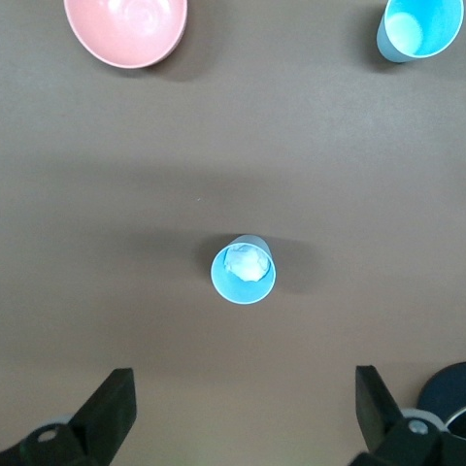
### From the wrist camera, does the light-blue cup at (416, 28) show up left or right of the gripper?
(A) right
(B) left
A

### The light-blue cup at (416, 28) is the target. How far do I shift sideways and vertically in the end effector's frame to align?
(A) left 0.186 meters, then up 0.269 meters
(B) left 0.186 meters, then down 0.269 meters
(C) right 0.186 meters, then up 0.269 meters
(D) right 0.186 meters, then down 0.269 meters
C

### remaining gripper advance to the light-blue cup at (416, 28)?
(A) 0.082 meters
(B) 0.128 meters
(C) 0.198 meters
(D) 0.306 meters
D

